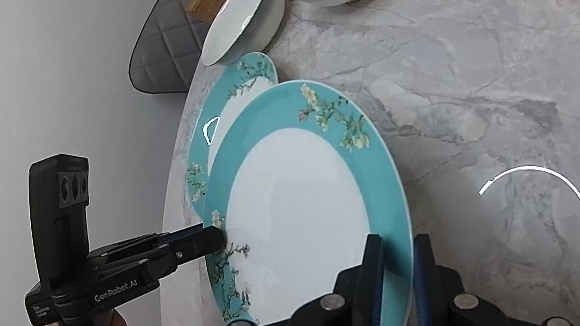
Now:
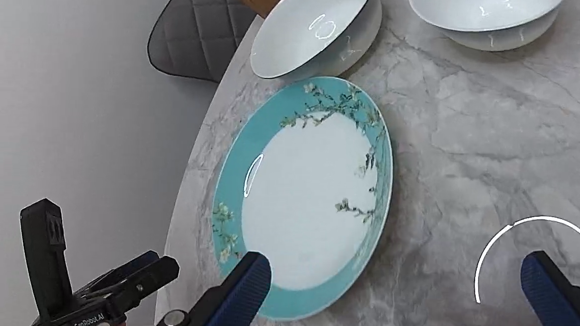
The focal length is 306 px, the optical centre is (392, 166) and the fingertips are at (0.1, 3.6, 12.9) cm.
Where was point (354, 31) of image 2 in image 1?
[261, 18]
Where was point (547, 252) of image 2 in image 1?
[382, 123]
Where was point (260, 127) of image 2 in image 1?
[214, 103]
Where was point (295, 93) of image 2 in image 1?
[232, 72]
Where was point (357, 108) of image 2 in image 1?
[266, 68]
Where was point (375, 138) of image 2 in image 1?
[275, 84]
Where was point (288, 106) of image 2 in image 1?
[229, 82]
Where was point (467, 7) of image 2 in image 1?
out of view
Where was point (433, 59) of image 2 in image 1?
[315, 23]
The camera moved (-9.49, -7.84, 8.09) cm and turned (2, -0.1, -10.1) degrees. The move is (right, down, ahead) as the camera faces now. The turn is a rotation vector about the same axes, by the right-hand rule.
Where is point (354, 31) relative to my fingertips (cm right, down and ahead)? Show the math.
In image 1: (261, 18)
Lens distortion: too large to triangulate
Estimated depth ≈ 25.8 cm
Right of the camera ≈ -3.5 cm
Down from the camera ≈ -12.3 cm
From the fingertips = (right, down, depth) - fingertips = (-3.5, -12.3, 25.8) - (0.1, 3.6, 12.9) = (-3.6, -15.9, 12.9) cm
Between the fingers? no
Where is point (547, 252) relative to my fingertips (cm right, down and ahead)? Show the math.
In image 1: (382, 123)
Lens distortion: too large to triangulate
Estimated depth ≈ 16.1 cm
Right of the camera ≈ 9.3 cm
Down from the camera ≈ 5.2 cm
From the fingertips = (right, down, depth) - fingertips = (9.3, 5.2, 16.1) - (0.1, 3.6, 12.9) = (9.2, 1.6, 3.2) cm
Between the fingers? no
